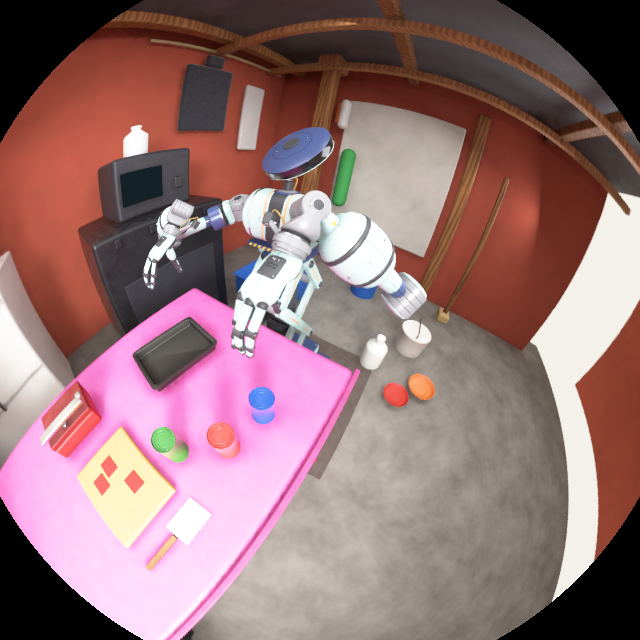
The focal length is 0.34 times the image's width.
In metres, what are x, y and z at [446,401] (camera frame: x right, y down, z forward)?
(1.094, 0.705, 1.599)

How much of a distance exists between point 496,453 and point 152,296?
2927 millimetres

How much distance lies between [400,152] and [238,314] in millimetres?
2670

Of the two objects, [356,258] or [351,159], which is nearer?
[356,258]

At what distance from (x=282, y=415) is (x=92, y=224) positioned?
1.85 meters

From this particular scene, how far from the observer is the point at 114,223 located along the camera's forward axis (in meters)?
0.87

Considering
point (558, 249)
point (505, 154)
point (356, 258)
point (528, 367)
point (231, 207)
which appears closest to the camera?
point (356, 258)

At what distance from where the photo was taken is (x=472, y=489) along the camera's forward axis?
99.3 centimetres

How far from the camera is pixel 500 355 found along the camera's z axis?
2.20 meters

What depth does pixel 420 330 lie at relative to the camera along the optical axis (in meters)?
1.91

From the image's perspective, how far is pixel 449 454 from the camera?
4.028 ft

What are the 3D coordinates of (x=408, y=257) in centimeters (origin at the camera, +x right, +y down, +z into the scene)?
(115.2, -81.3, 263.1)

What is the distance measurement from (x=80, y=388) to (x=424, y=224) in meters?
3.06

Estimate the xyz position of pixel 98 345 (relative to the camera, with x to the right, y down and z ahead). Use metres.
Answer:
(-2.082, 0.240, 1.310)

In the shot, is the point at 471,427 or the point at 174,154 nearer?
the point at 174,154

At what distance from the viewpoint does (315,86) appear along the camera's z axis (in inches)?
67.50

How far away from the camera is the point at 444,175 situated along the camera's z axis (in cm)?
181.1

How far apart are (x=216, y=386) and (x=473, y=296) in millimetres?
3047

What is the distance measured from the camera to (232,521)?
1.089ft

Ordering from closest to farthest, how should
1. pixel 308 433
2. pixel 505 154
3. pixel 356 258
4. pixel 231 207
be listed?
pixel 356 258
pixel 308 433
pixel 231 207
pixel 505 154

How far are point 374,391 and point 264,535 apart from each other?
139.4 cm

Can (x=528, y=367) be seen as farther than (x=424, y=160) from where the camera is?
Yes

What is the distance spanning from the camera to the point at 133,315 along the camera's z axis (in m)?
1.06
